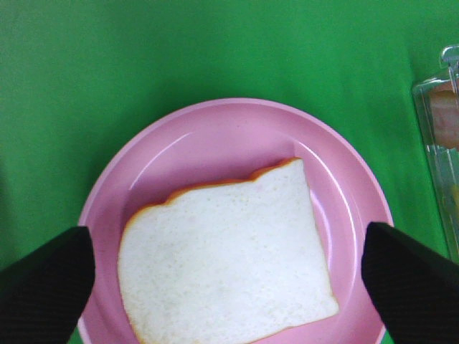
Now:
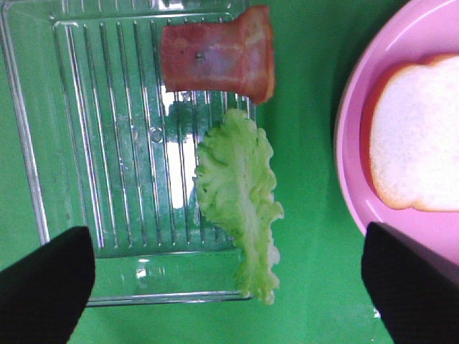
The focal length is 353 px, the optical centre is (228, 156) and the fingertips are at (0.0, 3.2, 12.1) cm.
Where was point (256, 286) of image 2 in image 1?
out of view
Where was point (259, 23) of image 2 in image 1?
out of view
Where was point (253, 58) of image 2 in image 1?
out of view
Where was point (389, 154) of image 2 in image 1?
[146, 304]
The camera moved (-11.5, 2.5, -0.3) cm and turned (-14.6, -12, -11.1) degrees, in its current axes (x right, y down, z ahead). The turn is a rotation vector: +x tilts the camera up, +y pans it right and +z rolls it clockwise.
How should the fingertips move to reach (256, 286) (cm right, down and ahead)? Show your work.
Same point in image 1: out of view, so can't triangulate
Depth ≈ 20.3 cm
Right of the camera = (x − centre x) × depth / focal length = (256 − 228) × 20.3 / 353 = 1.6 cm
Down from the camera = (y − centre y) × depth / focal length = (286 − 156) × 20.3 / 353 = 7.5 cm
From the fingertips = (right, down, depth) − fingertips = (1.6, 7.5, 20.3) − (0.0, 3.2, 12.1) = (1.6, 4.3, 8.2) cm
Would the fingertips close on that exact spot? no
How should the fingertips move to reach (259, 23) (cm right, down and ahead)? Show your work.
Same point in image 1: out of view, so can't triangulate
Depth ≈ 16.1 cm
Right of the camera = (x − centre x) × depth / focal length = (259 − 228) × 16.1 / 353 = 1.4 cm
Down from the camera = (y − centre y) × depth / focal length = (23 − 156) × 16.1 / 353 = -6.1 cm
From the fingertips = (right, down, depth) − fingertips = (1.4, -6.1, 16.1) − (0.0, 3.2, 12.1) = (1.4, -9.3, 4.0) cm
Would the fingertips close on that exact spot? no
